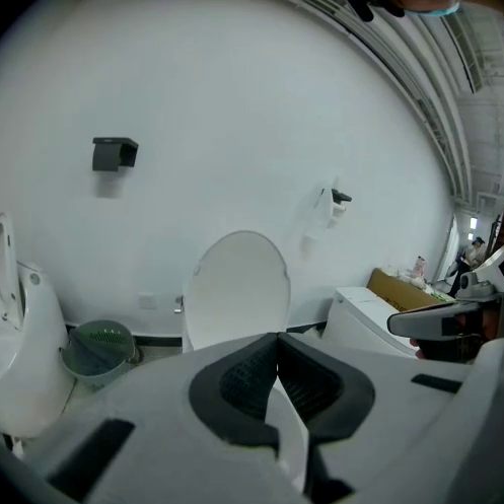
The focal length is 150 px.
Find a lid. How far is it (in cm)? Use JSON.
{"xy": [237, 294], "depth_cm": 48.0}
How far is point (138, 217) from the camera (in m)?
0.536
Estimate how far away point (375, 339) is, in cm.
70.5
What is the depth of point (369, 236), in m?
1.175
